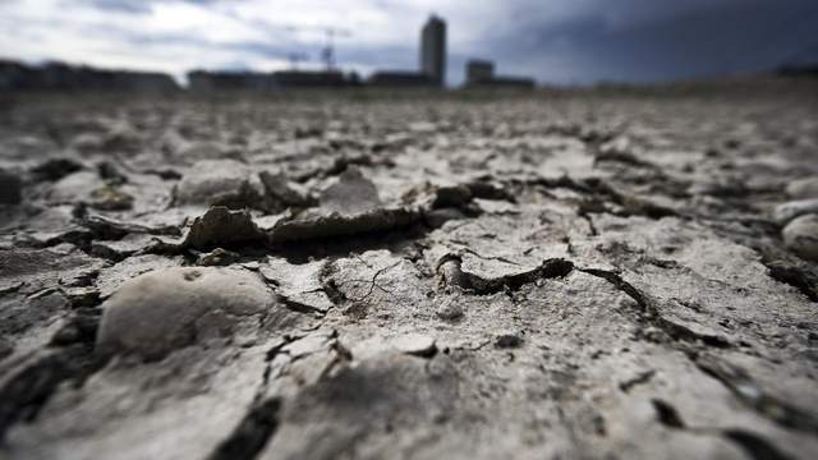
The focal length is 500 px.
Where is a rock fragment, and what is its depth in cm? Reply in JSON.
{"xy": [179, 309], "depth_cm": 20.4}
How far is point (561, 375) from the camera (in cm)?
20.1
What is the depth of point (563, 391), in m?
0.199
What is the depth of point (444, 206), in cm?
25.3
